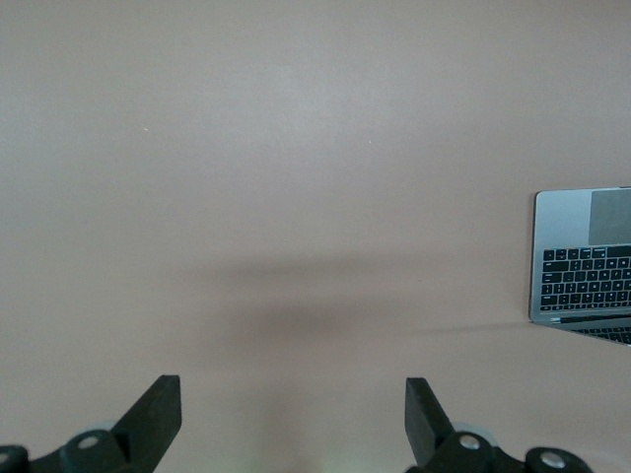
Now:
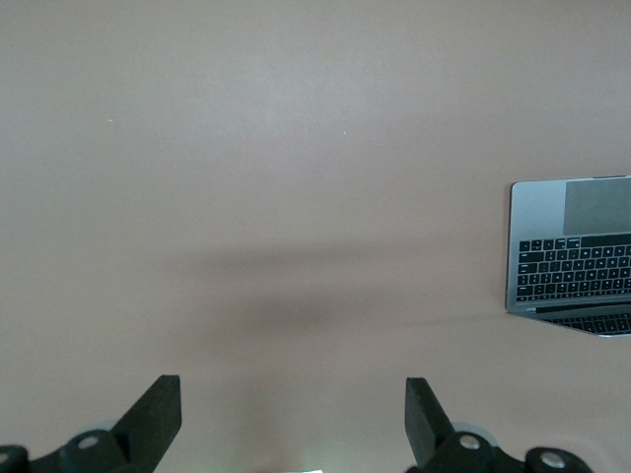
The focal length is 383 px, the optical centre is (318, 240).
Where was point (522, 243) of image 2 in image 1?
[546, 253]
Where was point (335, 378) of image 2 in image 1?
[357, 384]
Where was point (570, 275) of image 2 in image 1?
[596, 285]
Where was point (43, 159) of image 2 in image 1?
[82, 166]
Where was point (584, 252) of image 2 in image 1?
[610, 262]
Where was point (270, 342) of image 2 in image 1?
[294, 346]
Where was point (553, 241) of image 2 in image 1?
[578, 251]
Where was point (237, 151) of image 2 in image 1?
[265, 159]
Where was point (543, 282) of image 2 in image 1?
[568, 292]
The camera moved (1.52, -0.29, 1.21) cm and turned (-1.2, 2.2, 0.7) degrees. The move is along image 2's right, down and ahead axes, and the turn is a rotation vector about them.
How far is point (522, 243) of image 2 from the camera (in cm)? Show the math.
Match in image 1: (546, 253)
Lens distortion: small
Corrected for the turn = (546, 253) rotated by (1.2, -2.2, -0.7) degrees = (527, 242)
Parallax in x = 527 - 522 = 5 px, too small to triangulate
Estimated depth ≈ 59.5 cm
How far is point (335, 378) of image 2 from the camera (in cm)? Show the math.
Match in image 1: (357, 384)
Lens distortion: small
Corrected for the turn = (357, 384) rotated by (1.2, -2.2, -0.7) degrees = (344, 374)
Parallax in x = 344 - 335 = 9 px, too small to triangulate
Estimated depth ≈ 62.8 cm
